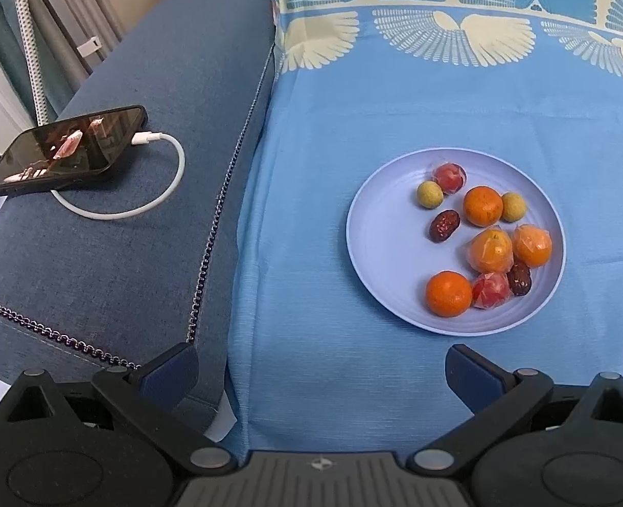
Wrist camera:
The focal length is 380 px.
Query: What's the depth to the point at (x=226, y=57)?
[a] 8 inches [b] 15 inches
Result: [b]
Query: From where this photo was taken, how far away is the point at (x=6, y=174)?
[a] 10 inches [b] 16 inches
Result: [a]
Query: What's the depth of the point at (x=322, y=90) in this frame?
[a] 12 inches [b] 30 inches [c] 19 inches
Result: [c]
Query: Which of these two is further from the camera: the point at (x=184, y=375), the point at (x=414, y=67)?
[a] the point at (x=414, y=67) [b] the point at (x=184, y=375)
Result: [a]
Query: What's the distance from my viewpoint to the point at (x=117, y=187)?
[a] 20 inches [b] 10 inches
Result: [b]
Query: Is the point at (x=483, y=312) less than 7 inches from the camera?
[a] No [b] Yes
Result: [a]
